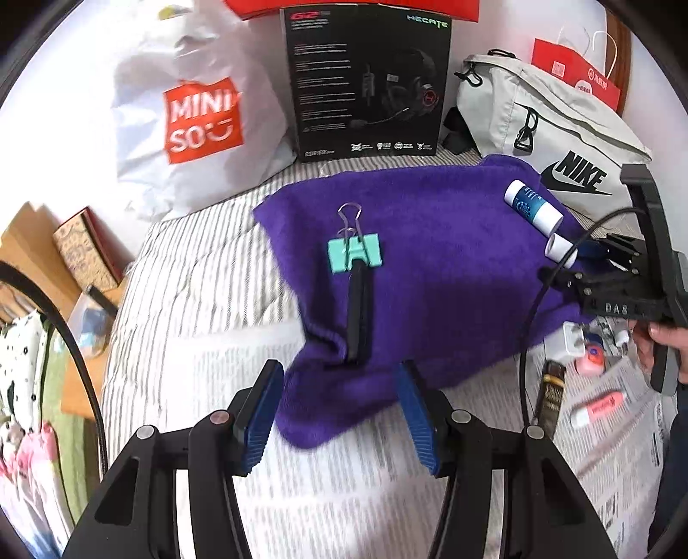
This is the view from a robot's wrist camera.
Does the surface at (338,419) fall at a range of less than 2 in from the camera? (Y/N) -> N
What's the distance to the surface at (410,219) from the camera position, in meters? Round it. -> 0.25 m
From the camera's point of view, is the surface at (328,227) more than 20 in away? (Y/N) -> N
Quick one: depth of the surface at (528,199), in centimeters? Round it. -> 23 cm
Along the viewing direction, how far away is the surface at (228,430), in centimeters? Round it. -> 7 cm
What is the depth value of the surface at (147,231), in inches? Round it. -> 11 in
